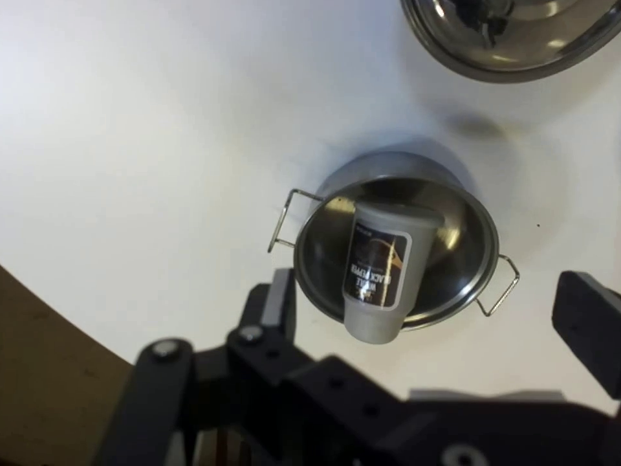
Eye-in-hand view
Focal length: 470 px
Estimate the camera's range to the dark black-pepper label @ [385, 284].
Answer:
Close to 0.224 metres.
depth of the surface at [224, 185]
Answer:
0.253 metres from the camera.
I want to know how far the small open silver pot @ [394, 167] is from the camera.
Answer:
It's 0.218 metres away.
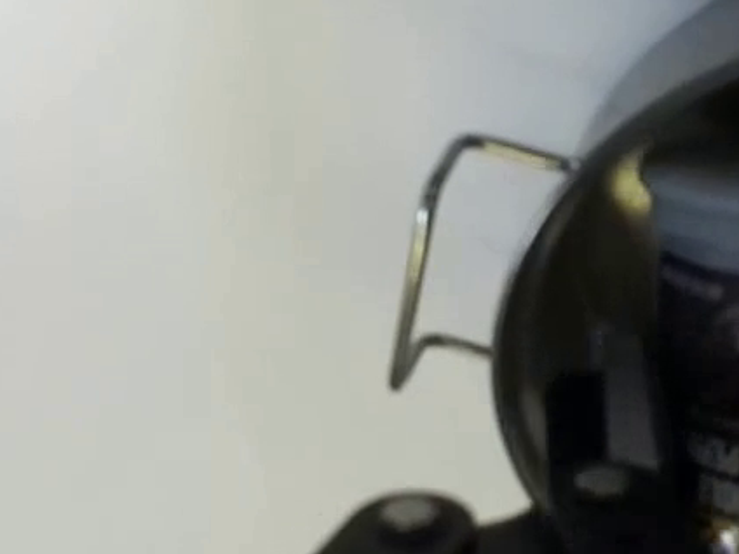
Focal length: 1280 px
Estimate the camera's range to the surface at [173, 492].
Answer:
Close to 0.239 metres.
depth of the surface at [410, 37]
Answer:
0.174 metres from the camera.
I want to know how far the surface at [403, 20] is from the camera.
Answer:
It's 0.173 metres away.
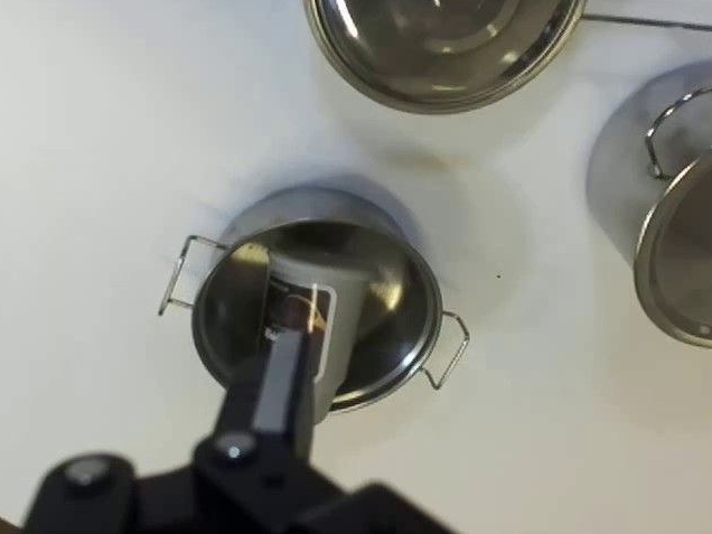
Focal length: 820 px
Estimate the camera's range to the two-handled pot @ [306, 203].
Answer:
Close to 0.318 metres.
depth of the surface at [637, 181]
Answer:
0.292 metres from the camera.
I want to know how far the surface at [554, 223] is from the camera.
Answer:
It's 0.356 metres away.
